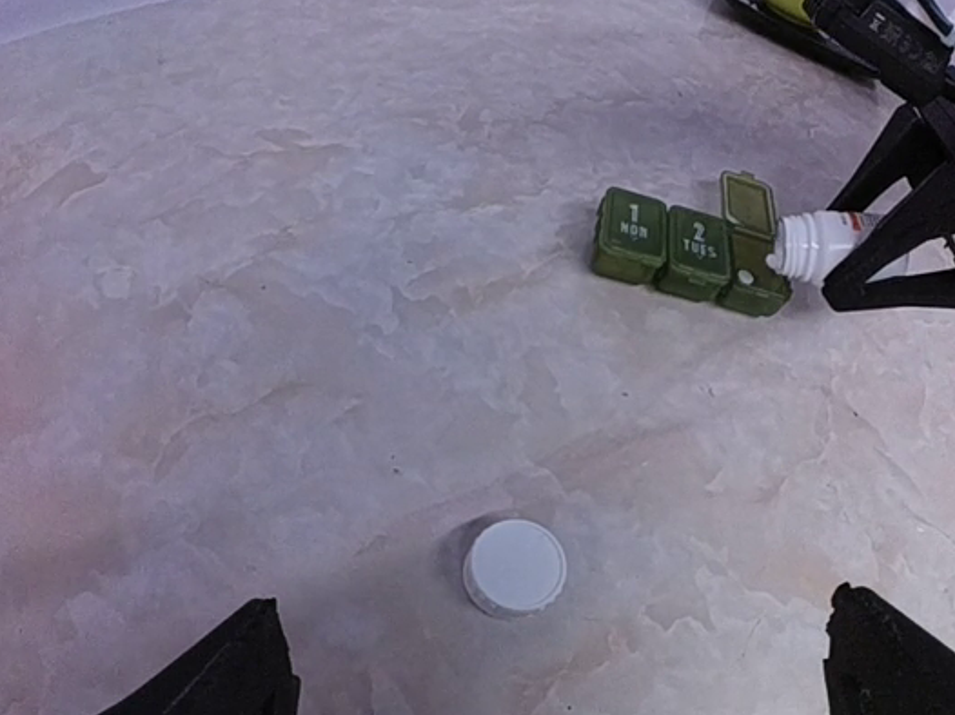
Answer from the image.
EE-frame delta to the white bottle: 10.7 cm right; 0.7 cm up; 17.3 cm forward.
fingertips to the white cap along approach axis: 6.6 cm.
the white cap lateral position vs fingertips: 1.1 cm left.
